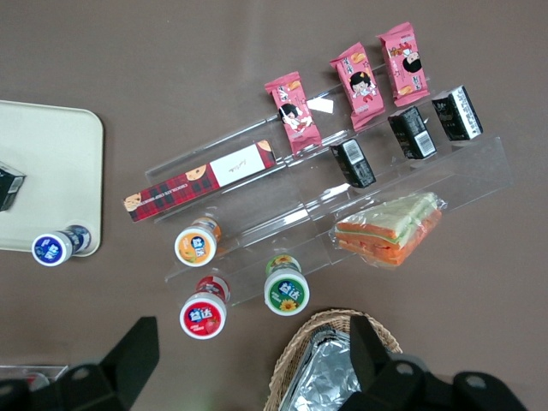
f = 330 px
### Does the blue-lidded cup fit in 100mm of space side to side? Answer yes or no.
Yes.

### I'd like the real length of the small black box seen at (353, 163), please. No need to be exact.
70mm.

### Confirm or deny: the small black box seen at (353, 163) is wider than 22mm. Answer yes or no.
Yes.

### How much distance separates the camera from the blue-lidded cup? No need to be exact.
531mm.

